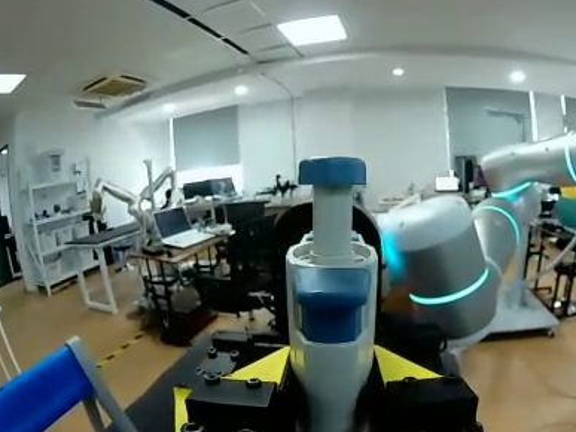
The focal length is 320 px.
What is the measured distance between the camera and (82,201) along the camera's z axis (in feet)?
13.99

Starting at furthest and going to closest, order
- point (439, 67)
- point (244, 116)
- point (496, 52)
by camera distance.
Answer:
point (244, 116), point (439, 67), point (496, 52)

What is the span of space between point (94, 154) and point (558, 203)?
6199 millimetres

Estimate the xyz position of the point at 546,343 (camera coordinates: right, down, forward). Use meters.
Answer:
(1.751, 0.872, 1.494)

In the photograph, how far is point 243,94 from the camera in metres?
4.99

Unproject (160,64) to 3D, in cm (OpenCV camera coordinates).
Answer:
(-158.1, -180.4, 327.0)

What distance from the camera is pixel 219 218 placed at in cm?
543.5

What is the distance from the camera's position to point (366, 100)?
494.4cm

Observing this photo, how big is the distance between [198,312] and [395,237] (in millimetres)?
2715

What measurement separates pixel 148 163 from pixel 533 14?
3.97m

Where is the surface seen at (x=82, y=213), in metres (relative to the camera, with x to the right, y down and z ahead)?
(-3.222, -0.075, 4.178)

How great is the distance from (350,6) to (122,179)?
15.668 feet

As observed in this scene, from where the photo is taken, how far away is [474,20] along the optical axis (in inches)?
87.19

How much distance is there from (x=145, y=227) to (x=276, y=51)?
95.80 inches

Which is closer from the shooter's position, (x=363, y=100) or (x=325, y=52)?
(x=325, y=52)

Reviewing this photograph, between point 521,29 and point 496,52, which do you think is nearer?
point 521,29

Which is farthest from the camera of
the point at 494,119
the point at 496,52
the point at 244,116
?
the point at 244,116

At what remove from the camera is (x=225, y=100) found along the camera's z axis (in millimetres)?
5277

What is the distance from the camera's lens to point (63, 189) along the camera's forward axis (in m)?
3.94

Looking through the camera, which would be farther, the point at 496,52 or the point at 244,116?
the point at 244,116

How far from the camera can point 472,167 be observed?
14.633 ft

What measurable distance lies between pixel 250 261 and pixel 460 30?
9.959ft

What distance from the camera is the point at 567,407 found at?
0.91 m
